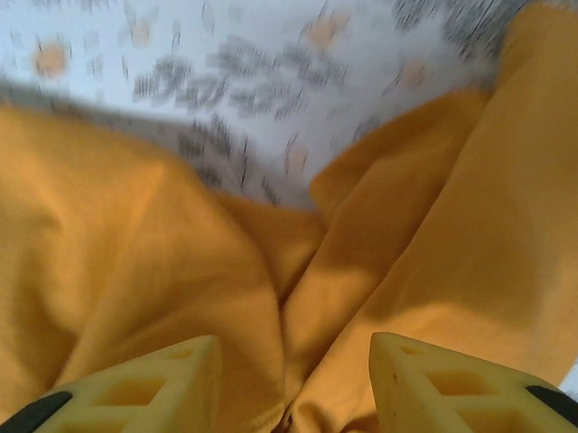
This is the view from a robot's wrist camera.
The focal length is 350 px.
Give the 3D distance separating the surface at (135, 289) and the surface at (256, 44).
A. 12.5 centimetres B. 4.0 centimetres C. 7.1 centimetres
A
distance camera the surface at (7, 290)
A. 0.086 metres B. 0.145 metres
B
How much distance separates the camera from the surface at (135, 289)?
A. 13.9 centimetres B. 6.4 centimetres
A
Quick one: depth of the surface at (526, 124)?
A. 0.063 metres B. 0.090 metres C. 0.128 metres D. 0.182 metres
C
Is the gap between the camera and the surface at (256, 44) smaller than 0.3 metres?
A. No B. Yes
B
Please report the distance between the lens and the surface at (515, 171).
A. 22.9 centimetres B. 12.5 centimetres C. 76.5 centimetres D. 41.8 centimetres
B
